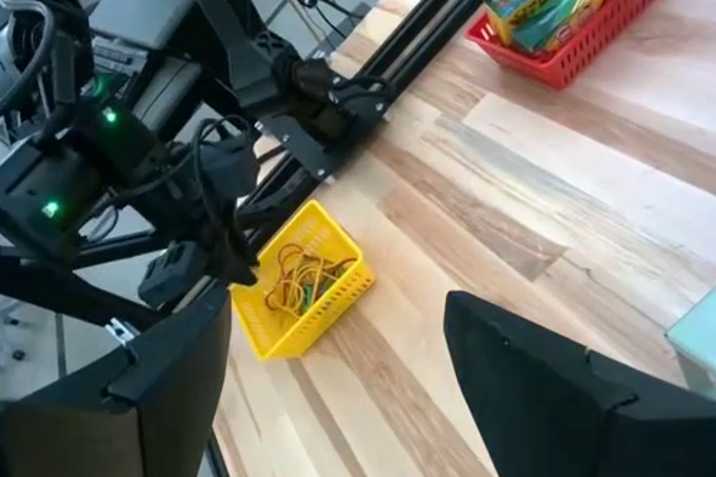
[request] Is a leftward sweep from the image centre the one that risks meeting the red basket at [556, 70]?
1) no
2) yes
[reply] 1) no
[request] The red basket at [556, 70] sits toward which compass direction, east or west, if this photo was taken with the camera level and looking south?
1) west
2) east
[reply] 1) west
